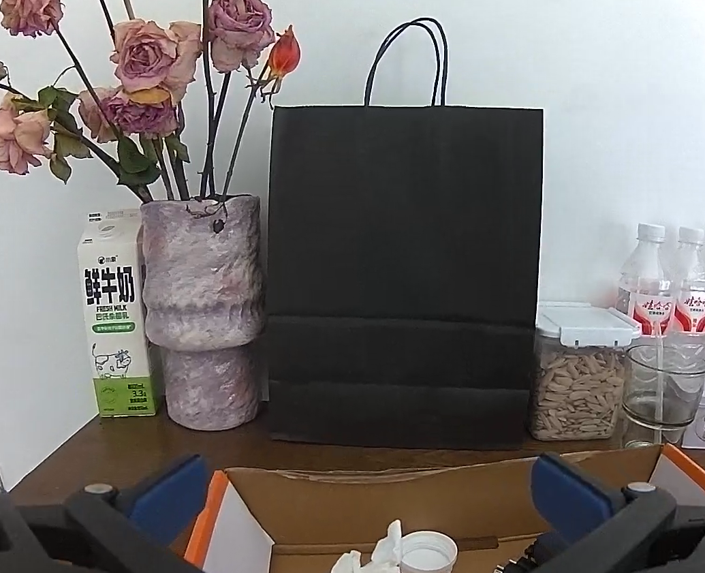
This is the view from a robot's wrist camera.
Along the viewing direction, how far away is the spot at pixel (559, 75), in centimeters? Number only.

51.2

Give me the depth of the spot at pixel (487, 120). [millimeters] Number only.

428

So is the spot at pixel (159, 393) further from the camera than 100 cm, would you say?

nope

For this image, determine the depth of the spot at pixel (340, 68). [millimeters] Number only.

536

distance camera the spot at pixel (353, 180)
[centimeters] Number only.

45.9

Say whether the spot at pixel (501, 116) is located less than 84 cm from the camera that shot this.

yep

